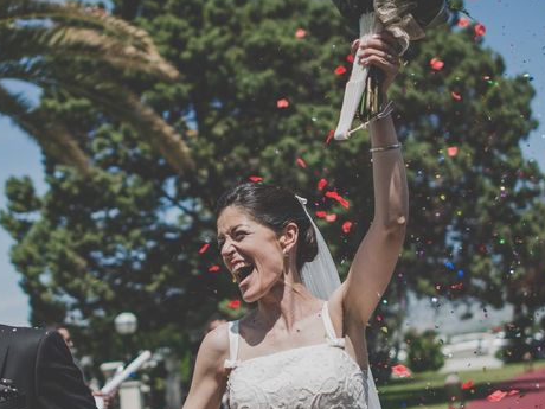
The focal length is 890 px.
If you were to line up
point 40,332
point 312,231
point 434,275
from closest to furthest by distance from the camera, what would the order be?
point 40,332, point 312,231, point 434,275

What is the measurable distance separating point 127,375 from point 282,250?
507 centimetres

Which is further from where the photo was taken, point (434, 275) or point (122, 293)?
point (122, 293)

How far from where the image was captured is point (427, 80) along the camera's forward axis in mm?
25084

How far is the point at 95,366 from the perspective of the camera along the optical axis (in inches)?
1126

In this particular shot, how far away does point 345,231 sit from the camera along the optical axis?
22705mm

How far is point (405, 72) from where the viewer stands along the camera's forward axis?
78.8 feet

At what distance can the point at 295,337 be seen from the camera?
12.4 ft

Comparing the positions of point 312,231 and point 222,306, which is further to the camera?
point 222,306

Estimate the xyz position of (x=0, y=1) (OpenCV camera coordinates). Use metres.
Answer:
(-3.87, -2.88, 12.41)

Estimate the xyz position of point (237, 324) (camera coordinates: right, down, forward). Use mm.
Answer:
(-157, 532, 3994)

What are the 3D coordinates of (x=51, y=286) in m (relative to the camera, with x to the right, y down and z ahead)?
(-7.18, 2.66, 28.74)

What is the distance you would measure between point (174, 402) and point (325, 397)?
85.2 feet

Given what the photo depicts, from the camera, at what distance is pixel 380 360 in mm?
10049

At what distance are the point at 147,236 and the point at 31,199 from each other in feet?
14.9

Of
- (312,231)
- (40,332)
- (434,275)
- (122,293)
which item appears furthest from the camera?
(122,293)

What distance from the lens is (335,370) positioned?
359 centimetres

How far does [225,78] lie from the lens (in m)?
28.5

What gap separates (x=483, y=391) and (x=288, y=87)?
10.3m

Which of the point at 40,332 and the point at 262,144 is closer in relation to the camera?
the point at 40,332

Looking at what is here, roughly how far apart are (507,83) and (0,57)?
17053 mm

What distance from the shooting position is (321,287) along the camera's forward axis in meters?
4.60

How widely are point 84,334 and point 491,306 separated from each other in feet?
41.8
